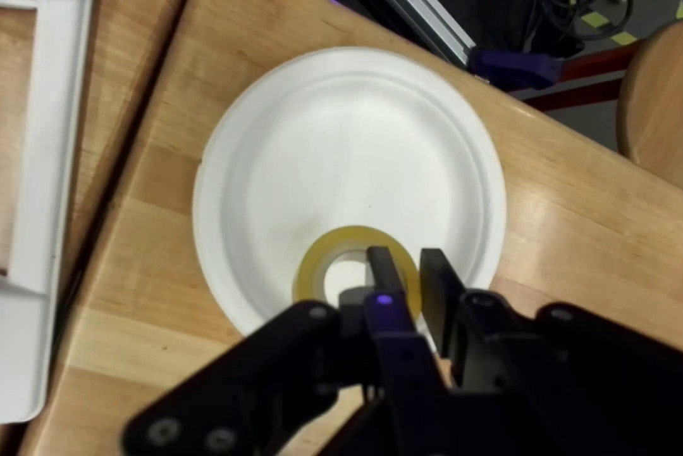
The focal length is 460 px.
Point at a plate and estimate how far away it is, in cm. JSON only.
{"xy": [361, 145], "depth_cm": 22.7}
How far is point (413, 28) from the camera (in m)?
0.457
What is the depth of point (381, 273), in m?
0.145
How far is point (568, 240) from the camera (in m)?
0.288
